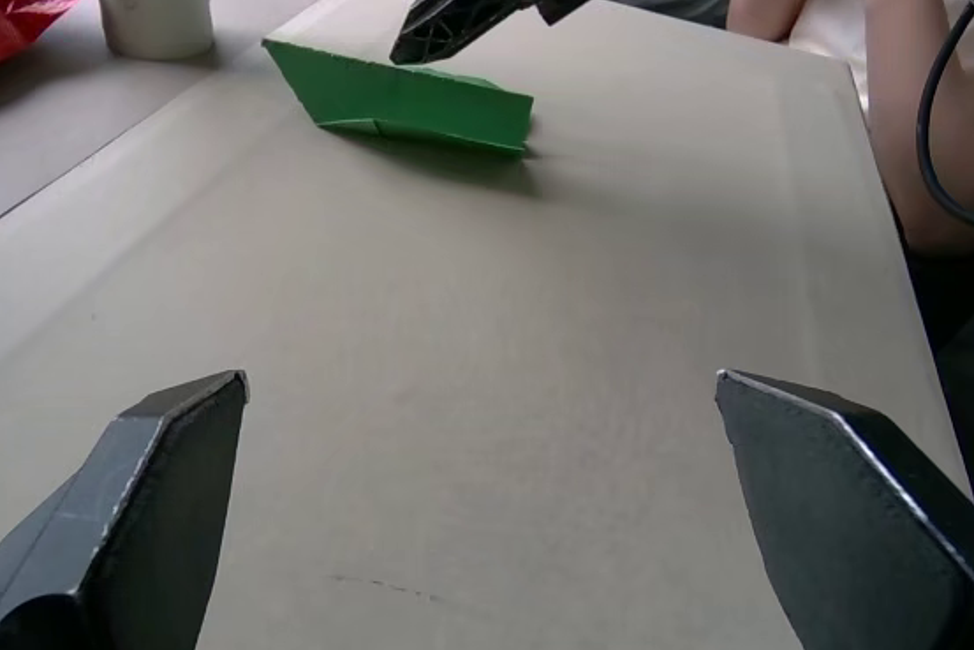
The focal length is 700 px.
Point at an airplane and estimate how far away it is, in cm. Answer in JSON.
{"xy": [397, 97], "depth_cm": 34.9}
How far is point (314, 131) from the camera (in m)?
0.366
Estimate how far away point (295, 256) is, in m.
0.288
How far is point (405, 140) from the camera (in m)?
0.367
